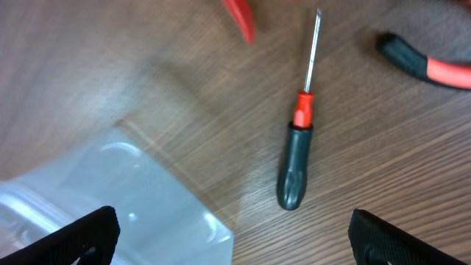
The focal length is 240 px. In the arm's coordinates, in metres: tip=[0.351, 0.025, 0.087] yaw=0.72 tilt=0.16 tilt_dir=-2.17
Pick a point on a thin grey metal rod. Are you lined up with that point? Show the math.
Thin grey metal rod: at (318, 17)
Going straight down, the gripper lands at: (254, 119)
Gap right in the picture ≈ 0.036 m
Gap up in the picture ≈ 0.070 m
Picture right, in the arm's axes = (cos(yaw), sin(yaw)) = (cos(0.72), sin(0.72)) = (0.752, 0.659)
Picture up, in the arm's axes = (-sin(yaw), cos(yaw)) = (-0.659, 0.752)
Move = gap right * picture right + gap up * picture up = 0.036 * (0.752, 0.659) + 0.070 * (-0.659, 0.752) = (-0.019, 0.076) m
New position = tip + move = (0.351, 0.025) + (-0.019, 0.076) = (0.332, 0.101) m
Distance to move = sqrt((-0.019)^2 + 0.076^2) = 0.078 m
Lined up (within 0.02 m)? 0.078 >= 0.02, so no
